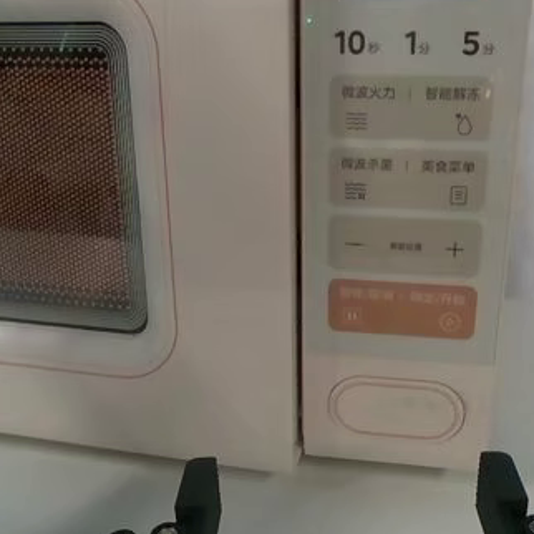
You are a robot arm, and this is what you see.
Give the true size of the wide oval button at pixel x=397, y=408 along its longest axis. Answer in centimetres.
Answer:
5.7 centimetres
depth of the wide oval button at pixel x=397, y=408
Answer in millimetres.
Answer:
278 millimetres
